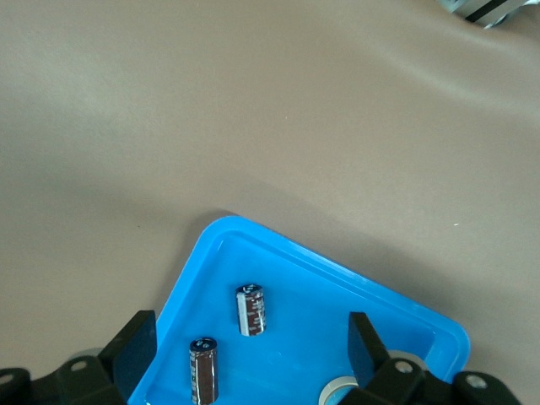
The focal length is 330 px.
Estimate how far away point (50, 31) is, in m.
0.320
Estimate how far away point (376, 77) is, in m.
0.355
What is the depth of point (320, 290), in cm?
36.8
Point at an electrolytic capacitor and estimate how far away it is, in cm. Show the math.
Pixel: (203, 349)
Edges: (191, 371), (217, 371)
Span in the image = 217 - 191 = 26 px
Actual span: about 2.7 cm
Depth = focal length * actual span / span in the image = 330 * 2.7 / 26 = 34.3 cm
